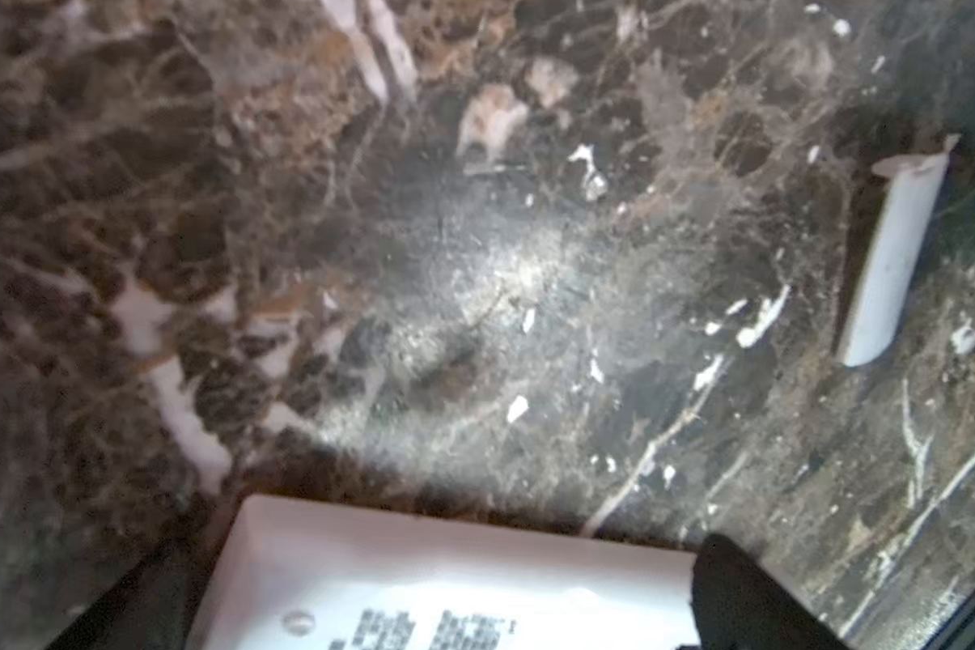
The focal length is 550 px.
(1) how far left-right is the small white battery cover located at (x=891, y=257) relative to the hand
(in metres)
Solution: 0.132 to the right
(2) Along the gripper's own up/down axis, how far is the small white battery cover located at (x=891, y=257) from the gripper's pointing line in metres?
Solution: 0.017 up
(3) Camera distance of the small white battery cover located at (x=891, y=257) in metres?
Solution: 0.156
